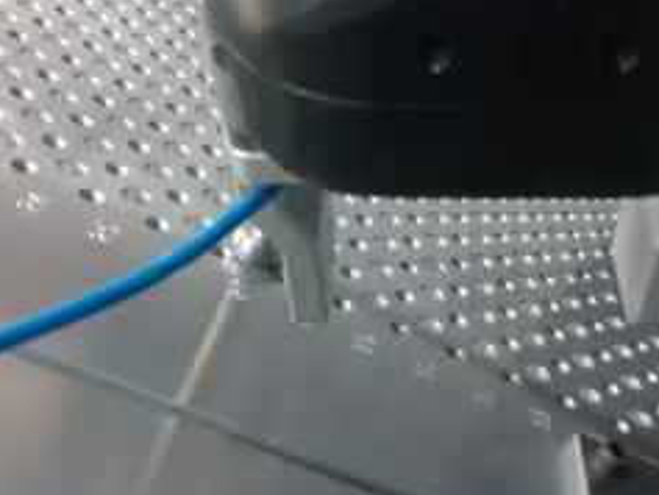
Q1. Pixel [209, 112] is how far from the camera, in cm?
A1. Estimated at 33.4 cm.

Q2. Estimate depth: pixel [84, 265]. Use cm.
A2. About 22.7 cm from the camera.

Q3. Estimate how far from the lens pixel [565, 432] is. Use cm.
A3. Depth: 25.2 cm.

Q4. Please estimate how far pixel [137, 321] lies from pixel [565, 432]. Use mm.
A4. Straight line: 131 mm.

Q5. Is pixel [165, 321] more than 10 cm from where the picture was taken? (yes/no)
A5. yes

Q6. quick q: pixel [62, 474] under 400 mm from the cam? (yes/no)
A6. yes

